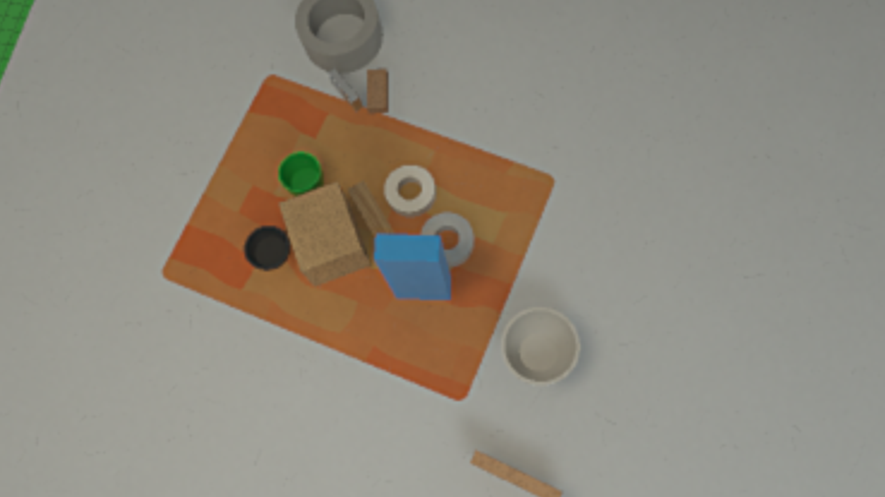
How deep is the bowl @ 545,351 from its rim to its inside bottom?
1.7 in
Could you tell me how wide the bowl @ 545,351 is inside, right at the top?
3.2 in
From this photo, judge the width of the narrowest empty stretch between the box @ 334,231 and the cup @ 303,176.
0.7 in
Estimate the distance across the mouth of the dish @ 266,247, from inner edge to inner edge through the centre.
2.1 in
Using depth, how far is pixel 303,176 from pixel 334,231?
5.3 in
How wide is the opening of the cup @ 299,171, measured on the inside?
1.9 in
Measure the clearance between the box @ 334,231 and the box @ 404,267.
1.5 in
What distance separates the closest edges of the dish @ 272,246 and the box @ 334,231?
0.4 in
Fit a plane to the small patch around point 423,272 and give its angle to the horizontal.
89°
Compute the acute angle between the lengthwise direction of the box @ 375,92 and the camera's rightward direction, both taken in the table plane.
88°
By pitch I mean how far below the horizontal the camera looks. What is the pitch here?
72°
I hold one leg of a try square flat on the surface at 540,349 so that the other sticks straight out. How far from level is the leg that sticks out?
89°
